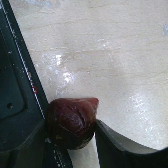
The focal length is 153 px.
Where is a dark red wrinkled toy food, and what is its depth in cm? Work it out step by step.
Location: (72, 117)
Edges: (46, 124), (96, 123)
Apparent size = √((96 - 46)² + (124 - 123)²) = 50 px
Physical size ≈ 4.4 cm
Depth = focal length · physical size / apparent size = 153 · 4.4 / 50 = 13.5 cm
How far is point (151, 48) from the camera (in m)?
0.196
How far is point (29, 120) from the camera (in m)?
0.165
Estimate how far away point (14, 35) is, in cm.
18.6
